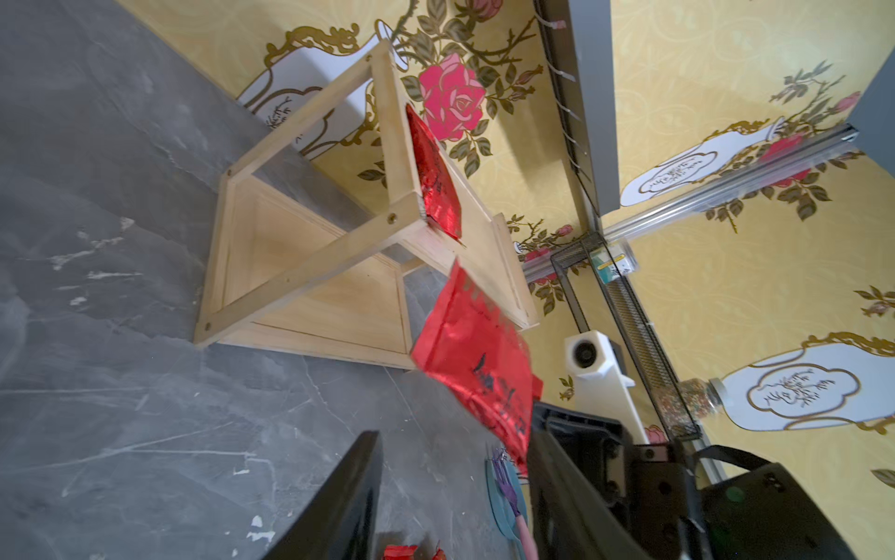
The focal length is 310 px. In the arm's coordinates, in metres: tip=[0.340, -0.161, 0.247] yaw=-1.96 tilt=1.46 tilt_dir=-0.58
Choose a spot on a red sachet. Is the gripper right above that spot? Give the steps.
Red sachet: pixel (470, 351)
Spot straight below the gripper: (72, 552)
Offset right in the picture ≈ 0.017 m
Offset up in the picture ≈ 0.045 m
Picture right, in the arm's axes = (cos(yaw), sin(yaw)) = (cos(-1.96), sin(-1.96)) = (-0.379, -0.925)
Picture up, in the arm's axes = (-sin(yaw), cos(yaw)) = (0.925, -0.379)
Move = offset right * picture right + offset up * picture up = 0.017 * (-0.379, -0.925) + 0.045 * (0.925, -0.379) = (0.035, -0.033) m
Target = tip + move = (0.340, -0.161) + (0.035, -0.033) = (0.375, -0.194) m
Distance to move = sqrt(0.035^2 + (-0.033)^2) = 0.048 m
Lined up (within 0.02 m)? 0.048 >= 0.02, so no
